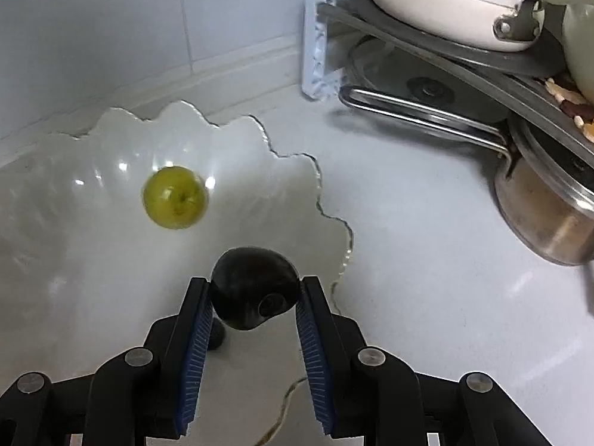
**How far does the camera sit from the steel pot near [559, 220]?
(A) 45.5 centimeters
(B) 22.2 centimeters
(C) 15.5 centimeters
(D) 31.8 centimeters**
B

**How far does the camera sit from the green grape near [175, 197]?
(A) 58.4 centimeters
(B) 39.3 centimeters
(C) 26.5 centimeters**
C

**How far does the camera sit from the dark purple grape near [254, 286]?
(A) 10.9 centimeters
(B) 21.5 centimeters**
A

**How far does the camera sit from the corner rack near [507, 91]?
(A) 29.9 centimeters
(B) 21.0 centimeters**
B

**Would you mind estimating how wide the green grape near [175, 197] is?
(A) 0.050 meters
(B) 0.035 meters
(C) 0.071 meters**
A

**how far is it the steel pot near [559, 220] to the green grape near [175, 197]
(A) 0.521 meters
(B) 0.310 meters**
B

